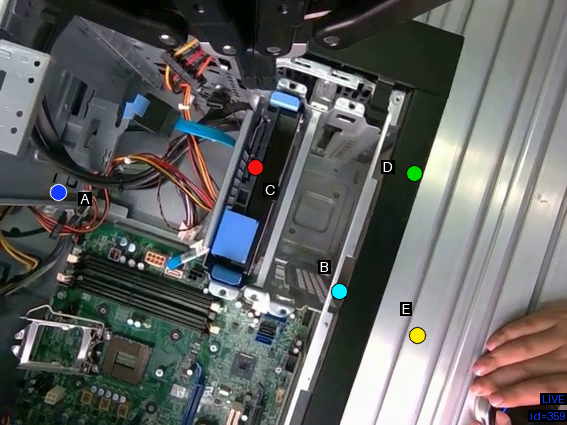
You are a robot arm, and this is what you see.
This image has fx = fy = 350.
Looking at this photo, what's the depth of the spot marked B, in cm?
18.7
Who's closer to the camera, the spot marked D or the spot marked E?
spot marked D
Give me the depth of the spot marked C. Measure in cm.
20.4
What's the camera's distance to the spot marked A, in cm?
29.5
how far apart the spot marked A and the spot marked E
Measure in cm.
36.4
